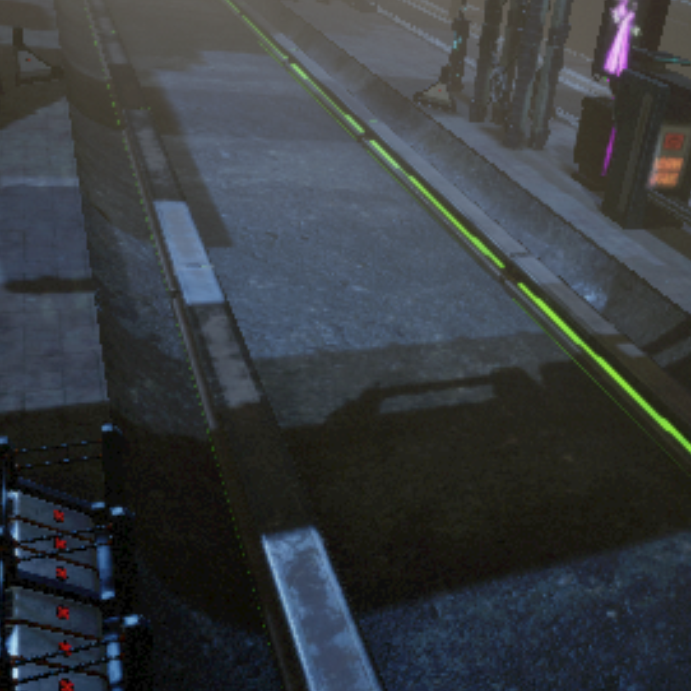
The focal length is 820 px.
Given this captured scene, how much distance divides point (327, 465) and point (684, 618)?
5.19 meters

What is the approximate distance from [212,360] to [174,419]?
99 cm

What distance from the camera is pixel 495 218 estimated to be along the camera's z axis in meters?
20.4

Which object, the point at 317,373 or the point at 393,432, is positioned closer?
the point at 393,432

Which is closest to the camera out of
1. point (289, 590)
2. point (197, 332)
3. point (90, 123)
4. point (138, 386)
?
point (289, 590)

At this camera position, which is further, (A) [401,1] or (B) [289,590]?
(A) [401,1]

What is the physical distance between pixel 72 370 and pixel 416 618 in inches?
215

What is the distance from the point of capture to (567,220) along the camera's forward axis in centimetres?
1841

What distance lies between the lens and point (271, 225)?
758 inches

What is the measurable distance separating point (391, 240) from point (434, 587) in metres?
10.6

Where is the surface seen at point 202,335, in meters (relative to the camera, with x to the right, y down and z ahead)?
(-2.03, -0.19, 13.31)

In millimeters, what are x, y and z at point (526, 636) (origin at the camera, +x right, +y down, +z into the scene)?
(2120, 3333, 9344)

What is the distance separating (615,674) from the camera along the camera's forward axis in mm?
8891

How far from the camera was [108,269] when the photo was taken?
15.4 meters

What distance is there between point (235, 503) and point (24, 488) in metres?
2.94

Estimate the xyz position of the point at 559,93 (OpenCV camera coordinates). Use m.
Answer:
(8.65, -10.23, 31.44)

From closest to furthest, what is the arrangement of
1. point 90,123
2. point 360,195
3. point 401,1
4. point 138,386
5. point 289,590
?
point 289,590 → point 138,386 → point 360,195 → point 90,123 → point 401,1

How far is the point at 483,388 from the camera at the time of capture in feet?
45.5

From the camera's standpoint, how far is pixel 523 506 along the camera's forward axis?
11.3 metres

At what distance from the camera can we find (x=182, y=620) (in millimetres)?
8924

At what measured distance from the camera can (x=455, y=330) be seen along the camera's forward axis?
51.2ft

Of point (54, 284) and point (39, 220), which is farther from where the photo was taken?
point (39, 220)

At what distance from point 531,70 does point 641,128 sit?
5.60 m
